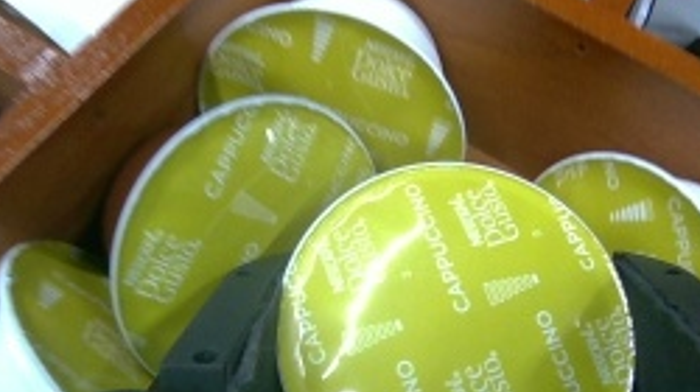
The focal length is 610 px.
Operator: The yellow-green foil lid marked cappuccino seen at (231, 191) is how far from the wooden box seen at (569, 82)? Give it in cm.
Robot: 7.0 cm
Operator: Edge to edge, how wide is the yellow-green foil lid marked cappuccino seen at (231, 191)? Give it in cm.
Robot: 2.0 cm
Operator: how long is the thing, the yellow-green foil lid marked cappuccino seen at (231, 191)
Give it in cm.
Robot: 4.5 cm
